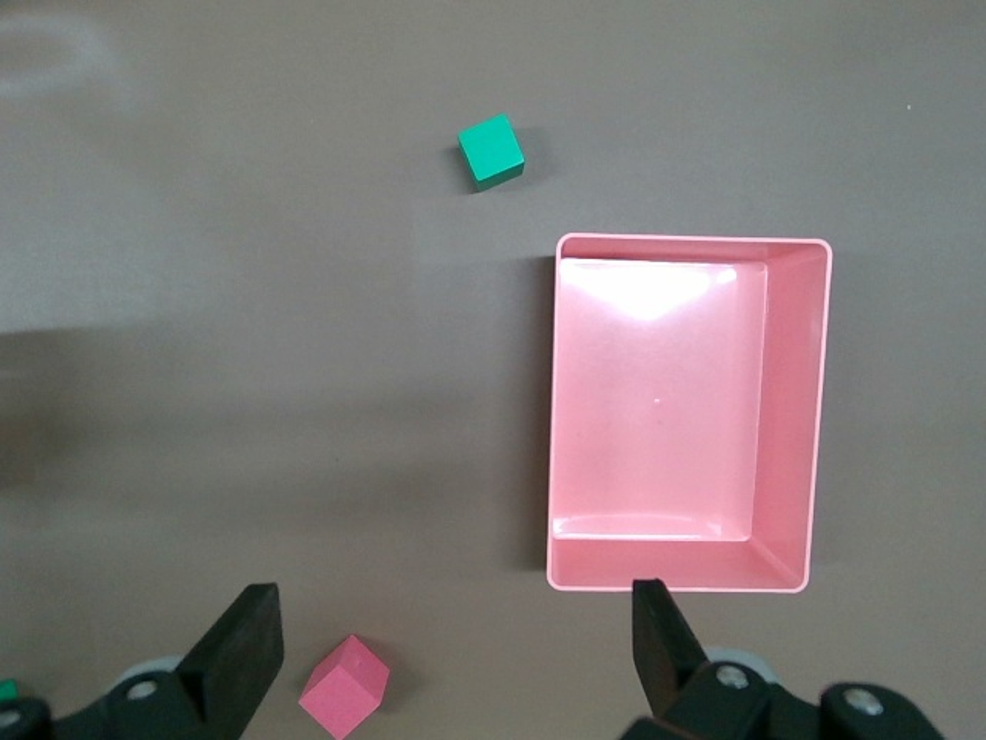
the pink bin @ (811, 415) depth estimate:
543 mm
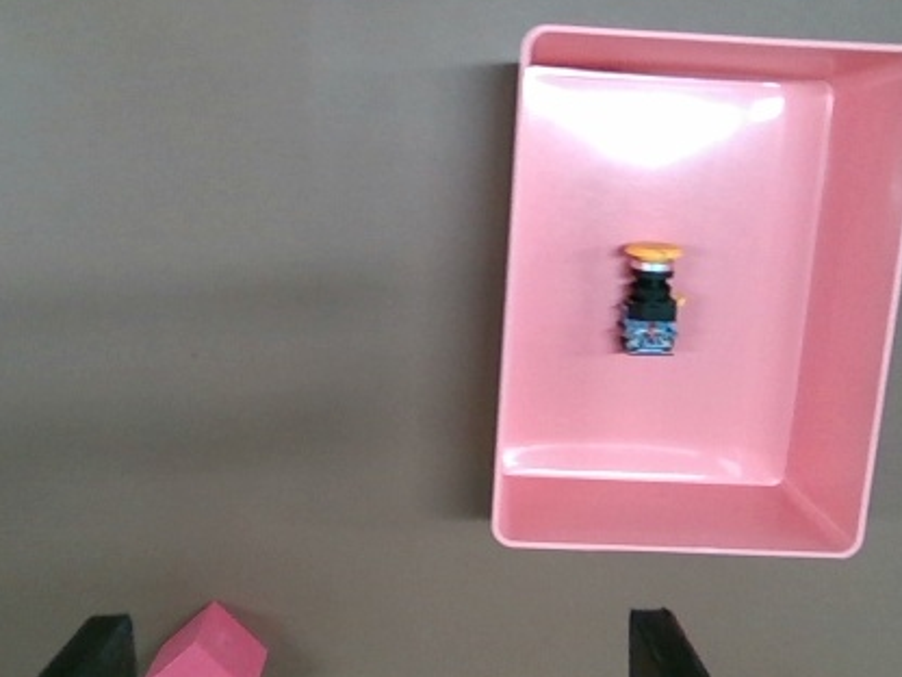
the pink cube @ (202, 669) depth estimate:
599 mm
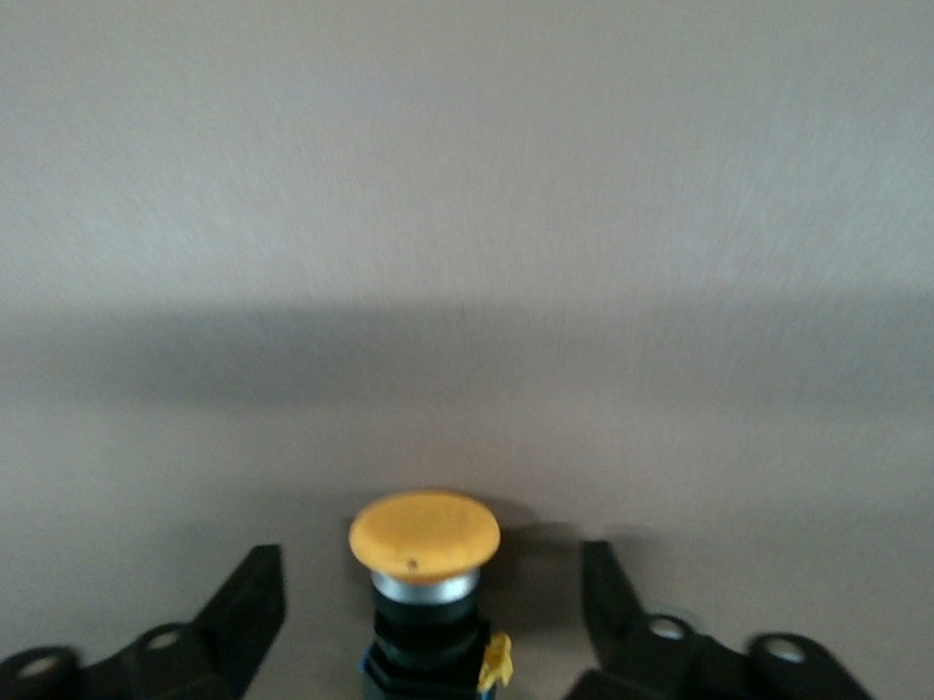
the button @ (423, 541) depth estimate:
143 mm
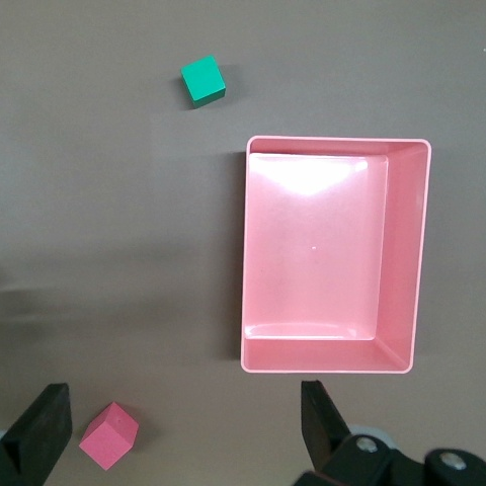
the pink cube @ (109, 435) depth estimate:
601 mm
